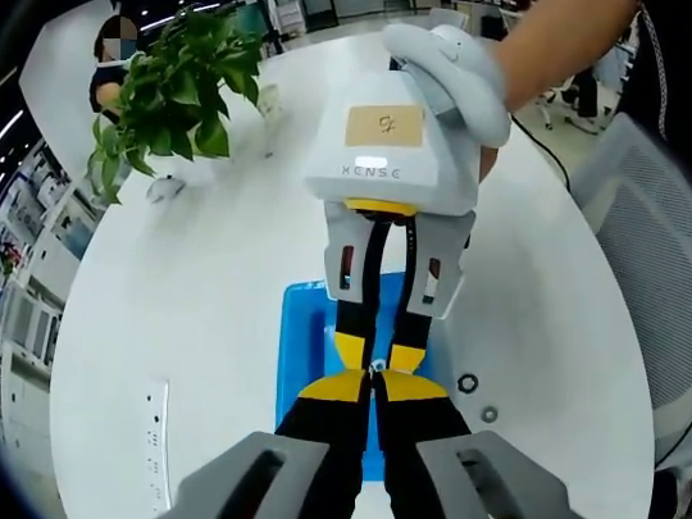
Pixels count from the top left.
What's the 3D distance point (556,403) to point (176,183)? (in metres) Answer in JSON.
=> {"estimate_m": 0.734}
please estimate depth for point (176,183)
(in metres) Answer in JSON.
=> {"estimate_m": 0.506}
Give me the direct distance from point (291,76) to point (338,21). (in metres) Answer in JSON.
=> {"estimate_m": 5.673}
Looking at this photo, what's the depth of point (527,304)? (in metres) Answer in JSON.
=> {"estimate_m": 0.228}
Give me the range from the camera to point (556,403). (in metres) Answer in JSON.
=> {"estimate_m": 0.167}
